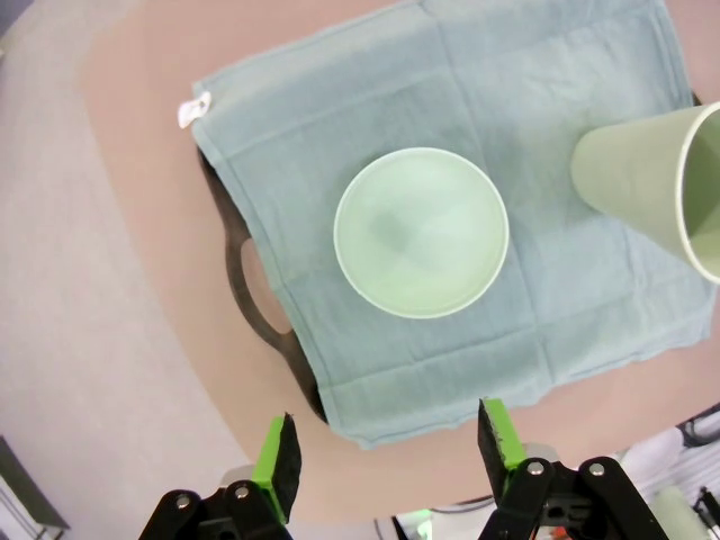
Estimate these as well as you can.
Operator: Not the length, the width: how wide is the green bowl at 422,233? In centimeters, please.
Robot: Around 11.5 cm.
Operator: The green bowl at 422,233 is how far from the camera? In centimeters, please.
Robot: Around 30.5 cm.
